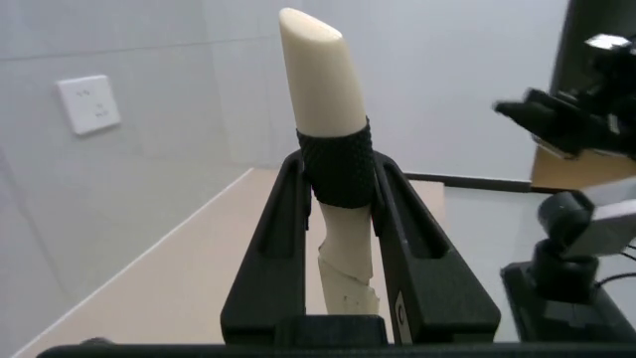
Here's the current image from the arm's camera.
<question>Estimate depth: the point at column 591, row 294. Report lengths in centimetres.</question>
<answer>50.4 centimetres</answer>
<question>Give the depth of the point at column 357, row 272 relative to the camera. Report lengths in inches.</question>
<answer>5.5 inches</answer>
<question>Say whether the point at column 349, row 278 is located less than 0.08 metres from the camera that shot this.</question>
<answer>no</answer>
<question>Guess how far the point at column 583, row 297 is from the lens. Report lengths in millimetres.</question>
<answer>502 millimetres</answer>
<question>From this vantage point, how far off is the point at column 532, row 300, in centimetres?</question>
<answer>52.8 centimetres</answer>
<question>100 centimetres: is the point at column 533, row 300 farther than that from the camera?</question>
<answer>no</answer>
